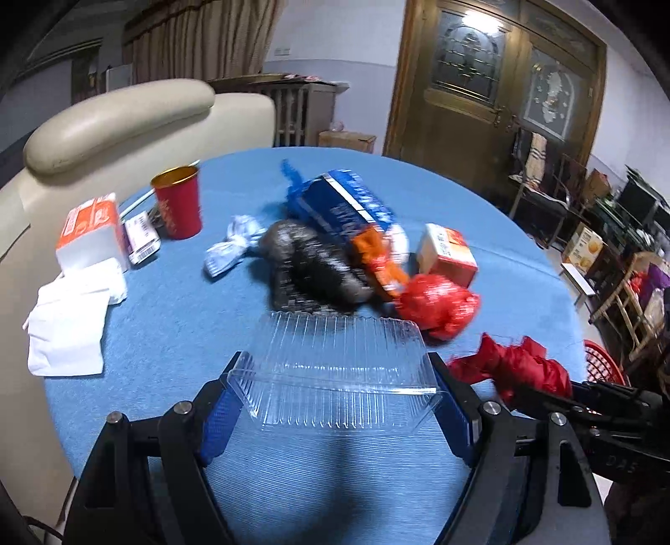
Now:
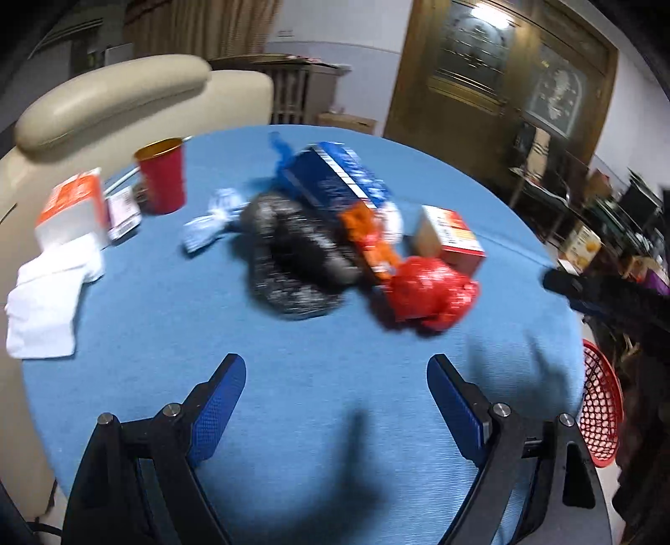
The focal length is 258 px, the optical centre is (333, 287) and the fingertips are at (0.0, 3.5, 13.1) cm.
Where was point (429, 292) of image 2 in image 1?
[435, 306]
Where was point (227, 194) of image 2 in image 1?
[244, 221]
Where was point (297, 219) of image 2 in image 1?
[314, 245]
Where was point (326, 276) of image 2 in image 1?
[342, 296]
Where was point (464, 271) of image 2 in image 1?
[463, 284]
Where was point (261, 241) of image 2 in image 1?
[282, 266]
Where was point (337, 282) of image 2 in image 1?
[352, 301]
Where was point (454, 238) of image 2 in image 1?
[451, 252]
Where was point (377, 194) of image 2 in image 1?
[384, 218]
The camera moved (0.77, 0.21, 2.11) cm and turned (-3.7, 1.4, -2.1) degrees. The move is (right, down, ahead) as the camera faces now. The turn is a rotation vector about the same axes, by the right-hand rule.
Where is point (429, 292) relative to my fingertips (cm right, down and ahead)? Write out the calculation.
In image 1: (435, 306)
Lens distortion: small
Corrected for the turn = (435, 306) rotated by (3.7, -1.4, 2.1) degrees = (427, 293)
Shift in x = 427 - 429 = -2 px, too small to triangulate
Depth by eye ≈ 17.8 cm
Right of the camera ≈ 7.0 cm
Down from the camera ≈ 0.3 cm
Offset = (right, down, depth) - fingertips = (7.0, 0.3, 17.8) - (0.0, 3.5, 13.1) = (7.0, -3.2, 4.7) cm
Would closing now pinch that exact spot? no
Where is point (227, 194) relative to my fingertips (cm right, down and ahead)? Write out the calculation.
In image 1: (244, 221)
Lens distortion: too large to triangulate
Depth by eye ≈ 23.9 cm
Right of the camera ≈ -11.0 cm
Down from the camera ≈ -9.7 cm
Offset = (right, down, depth) - fingertips = (-11.0, -9.7, 23.9) - (0.0, 3.5, 13.1) = (-11.0, -13.2, 10.8) cm
Would closing now pinch that exact spot? no
